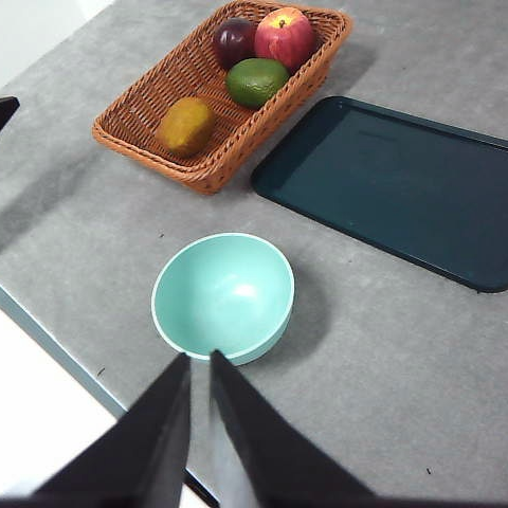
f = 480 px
- Looking at the picture, what's the actual width of the golden oval fruit?
[A] 2.3 inches
[B] 1.5 inches
- [A]
- Who's farther from the camera here, the bowl or the wicker basket?
[A] the bowl
[B] the wicker basket
- [B]
- How much distance separates the camera from the golden oval fruit?
[A] 20.6 inches
[B] 13.2 inches
[C] 8.4 inches
- [A]
